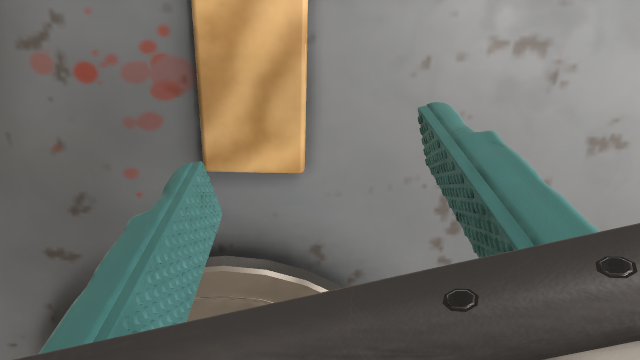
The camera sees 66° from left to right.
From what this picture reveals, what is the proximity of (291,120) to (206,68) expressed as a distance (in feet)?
0.165

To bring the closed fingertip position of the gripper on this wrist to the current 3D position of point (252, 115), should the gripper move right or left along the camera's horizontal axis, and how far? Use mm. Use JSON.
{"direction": "left", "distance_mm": 34}

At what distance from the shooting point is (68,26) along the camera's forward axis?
0.245m

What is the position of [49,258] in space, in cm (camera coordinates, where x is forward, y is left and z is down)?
(30.1, 16.5, 4.8)

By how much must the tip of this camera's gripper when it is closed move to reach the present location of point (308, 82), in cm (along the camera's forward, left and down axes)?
(7.4, 0.4, -4.5)

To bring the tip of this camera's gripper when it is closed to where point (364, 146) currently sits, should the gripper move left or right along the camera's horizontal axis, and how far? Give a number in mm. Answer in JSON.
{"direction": "right", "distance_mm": 27}

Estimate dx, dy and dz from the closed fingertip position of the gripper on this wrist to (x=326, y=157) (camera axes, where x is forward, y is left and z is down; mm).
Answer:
(92, -5, -6)

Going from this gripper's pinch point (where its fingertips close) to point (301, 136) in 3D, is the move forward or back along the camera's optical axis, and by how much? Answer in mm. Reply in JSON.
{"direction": "forward", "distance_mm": 78}

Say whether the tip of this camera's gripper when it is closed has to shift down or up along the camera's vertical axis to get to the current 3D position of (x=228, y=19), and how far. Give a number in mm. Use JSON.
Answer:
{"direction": "up", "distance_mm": 71}

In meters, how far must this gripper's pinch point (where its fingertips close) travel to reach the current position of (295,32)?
0.087

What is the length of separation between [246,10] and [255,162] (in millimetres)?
79

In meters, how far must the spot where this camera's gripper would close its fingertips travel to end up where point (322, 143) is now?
0.090

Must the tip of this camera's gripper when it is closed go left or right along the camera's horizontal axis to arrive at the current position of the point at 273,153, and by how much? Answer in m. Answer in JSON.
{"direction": "left", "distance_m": 0.024}

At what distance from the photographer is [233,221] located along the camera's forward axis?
0.293 metres

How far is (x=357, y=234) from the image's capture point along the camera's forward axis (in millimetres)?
299

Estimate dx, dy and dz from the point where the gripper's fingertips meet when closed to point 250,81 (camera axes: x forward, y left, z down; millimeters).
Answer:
(65, 34, -44)

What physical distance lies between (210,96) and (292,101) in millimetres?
42

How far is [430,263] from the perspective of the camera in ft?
1.015

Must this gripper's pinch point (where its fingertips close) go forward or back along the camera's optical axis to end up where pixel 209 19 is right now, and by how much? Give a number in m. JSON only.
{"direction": "forward", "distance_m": 0.052}

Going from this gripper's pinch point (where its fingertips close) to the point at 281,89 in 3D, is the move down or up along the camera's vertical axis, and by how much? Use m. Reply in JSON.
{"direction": "up", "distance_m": 0.040}
